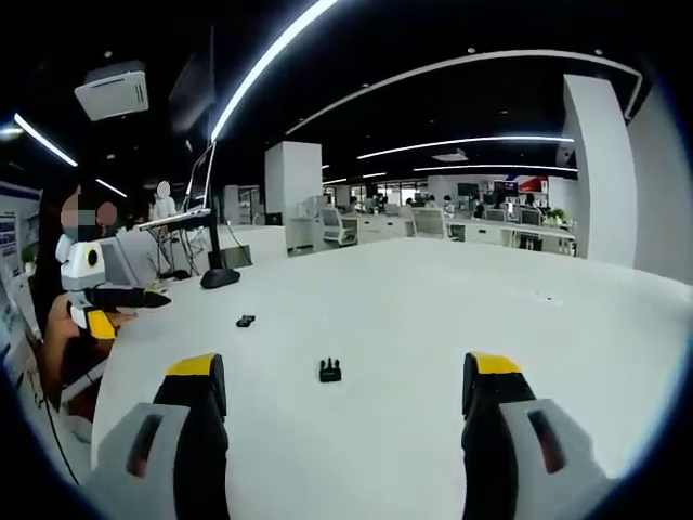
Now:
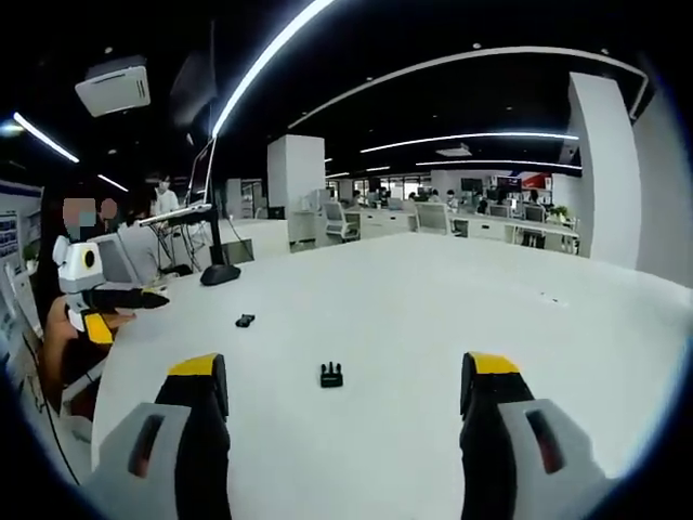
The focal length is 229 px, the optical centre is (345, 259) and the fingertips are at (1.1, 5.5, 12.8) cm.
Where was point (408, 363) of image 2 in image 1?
[405, 360]
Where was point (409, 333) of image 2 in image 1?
[406, 332]
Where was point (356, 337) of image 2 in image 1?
[354, 336]
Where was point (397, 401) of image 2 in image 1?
[395, 396]
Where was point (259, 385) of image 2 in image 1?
[258, 382]
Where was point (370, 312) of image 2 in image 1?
[367, 313]
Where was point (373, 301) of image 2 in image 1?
[369, 303]
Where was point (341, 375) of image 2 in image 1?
[339, 370]
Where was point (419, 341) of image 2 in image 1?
[415, 340]
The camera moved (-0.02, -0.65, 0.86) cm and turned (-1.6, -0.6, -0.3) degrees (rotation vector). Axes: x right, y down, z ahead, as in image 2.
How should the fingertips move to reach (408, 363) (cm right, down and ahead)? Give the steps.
Match in image 1: (405, 360)
Lens distortion: too large to triangulate
Depth ≈ 21.2 cm
Right of the camera ≈ 6.5 cm
Down from the camera ≈ 10.7 cm
Offset = (right, down, depth) − fingertips = (6.5, 10.7, 21.2) − (1.1, 5.5, 12.8) = (5.4, 5.2, 8.4) cm
Would the fingertips close on that exact spot? no
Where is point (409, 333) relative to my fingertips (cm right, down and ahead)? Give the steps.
Match in image 1: (406, 332)
Lens distortion: small
With the camera's turn undone = (406, 332) rotated by (1.6, 0.6, 0.3) degrees = (408, 326)
Disparity in y = 326 − 333 = -7 px, too small to triangulate
Depth ≈ 26.9 cm
Right of the camera ≈ 8.0 cm
Down from the camera ≈ 9.3 cm
Offset = (right, down, depth) − fingertips = (8.0, 9.3, 26.9) − (1.1, 5.5, 12.8) = (6.9, 3.8, 14.1) cm
Would the fingertips close on that exact spot? no
